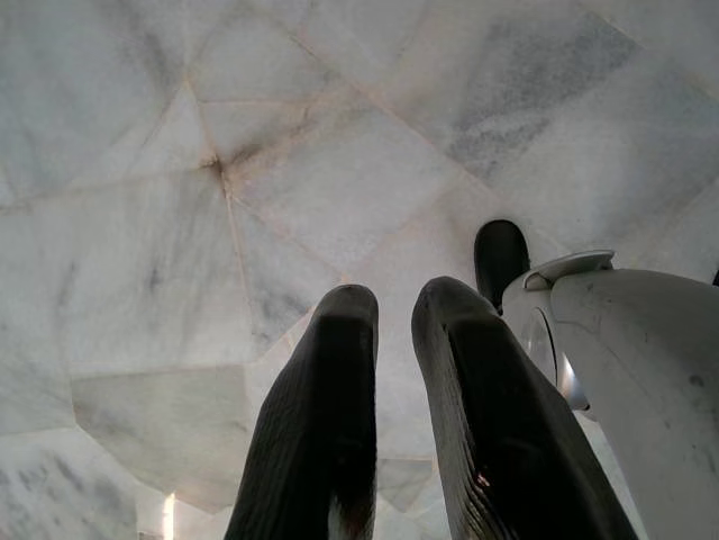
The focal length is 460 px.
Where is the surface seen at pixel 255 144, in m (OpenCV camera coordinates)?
(-0.163, -0.187, 0.689)

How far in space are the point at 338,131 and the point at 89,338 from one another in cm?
57.2

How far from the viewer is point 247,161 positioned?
69.5 cm

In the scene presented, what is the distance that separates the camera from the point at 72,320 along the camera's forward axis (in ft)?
2.638

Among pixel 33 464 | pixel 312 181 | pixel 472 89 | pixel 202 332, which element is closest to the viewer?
pixel 472 89

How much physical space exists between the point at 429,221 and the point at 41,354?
2.445 ft

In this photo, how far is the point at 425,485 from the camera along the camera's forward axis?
0.701 m

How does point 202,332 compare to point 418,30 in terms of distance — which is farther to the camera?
point 202,332

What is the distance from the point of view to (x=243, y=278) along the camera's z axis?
72.2 centimetres

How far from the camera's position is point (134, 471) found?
0.817 meters

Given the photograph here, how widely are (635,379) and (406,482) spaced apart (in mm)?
612

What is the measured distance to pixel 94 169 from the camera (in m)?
0.754

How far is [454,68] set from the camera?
617 millimetres

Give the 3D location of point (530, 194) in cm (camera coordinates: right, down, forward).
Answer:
(23.0, -10.1, 61.9)

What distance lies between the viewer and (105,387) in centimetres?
80.7

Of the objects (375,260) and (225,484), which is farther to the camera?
(225,484)

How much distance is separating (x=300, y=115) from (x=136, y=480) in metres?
0.705

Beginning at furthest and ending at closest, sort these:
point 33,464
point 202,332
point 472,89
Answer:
1. point 33,464
2. point 202,332
3. point 472,89

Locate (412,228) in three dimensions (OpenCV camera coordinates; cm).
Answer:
(7.2, -5.6, 65.6)

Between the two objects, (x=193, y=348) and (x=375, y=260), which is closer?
(x=375, y=260)

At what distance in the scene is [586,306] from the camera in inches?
9.04

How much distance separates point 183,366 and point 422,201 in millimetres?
481

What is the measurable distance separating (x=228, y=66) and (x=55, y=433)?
736 millimetres
